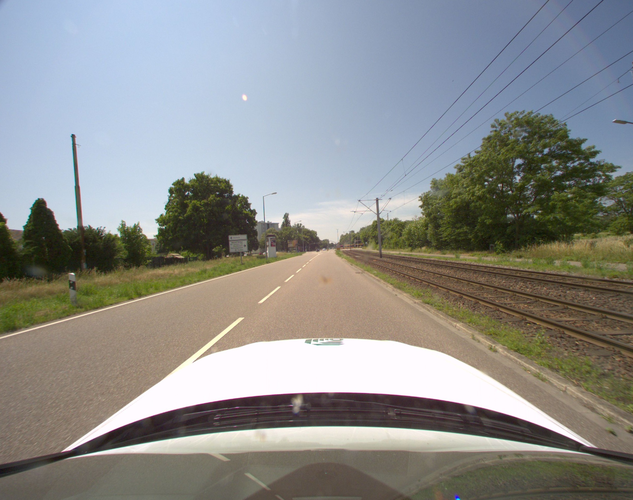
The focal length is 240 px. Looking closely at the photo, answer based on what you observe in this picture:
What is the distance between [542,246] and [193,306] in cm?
2372

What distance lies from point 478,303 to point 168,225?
135ft

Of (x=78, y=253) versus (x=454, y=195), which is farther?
(x=454, y=195)

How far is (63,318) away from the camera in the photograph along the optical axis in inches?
228

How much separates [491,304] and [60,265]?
76.9ft

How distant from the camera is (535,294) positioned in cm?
618

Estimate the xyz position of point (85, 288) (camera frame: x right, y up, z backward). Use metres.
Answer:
(-10.15, -1.71, -10.23)

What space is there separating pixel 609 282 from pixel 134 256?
3263 centimetres

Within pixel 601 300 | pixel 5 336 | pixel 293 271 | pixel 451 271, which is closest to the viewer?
pixel 5 336

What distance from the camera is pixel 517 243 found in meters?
22.4

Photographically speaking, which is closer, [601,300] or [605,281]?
[601,300]

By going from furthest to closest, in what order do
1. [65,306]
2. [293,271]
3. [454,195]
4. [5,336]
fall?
[454,195]
[293,271]
[65,306]
[5,336]

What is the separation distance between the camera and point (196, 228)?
118ft

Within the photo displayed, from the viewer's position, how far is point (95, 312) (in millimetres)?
6258

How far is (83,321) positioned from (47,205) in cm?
1648

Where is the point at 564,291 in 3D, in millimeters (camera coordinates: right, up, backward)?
(6775, -1170, -6582)

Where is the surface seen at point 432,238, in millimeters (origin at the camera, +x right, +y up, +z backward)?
(16697, 1489, -35354)

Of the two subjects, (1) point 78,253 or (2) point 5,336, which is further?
(1) point 78,253

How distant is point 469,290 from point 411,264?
10.2m

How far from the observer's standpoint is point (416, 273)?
12.6m

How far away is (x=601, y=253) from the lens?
48.0 feet

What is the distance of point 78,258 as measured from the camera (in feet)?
55.0

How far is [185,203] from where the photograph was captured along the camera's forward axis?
39.3 meters
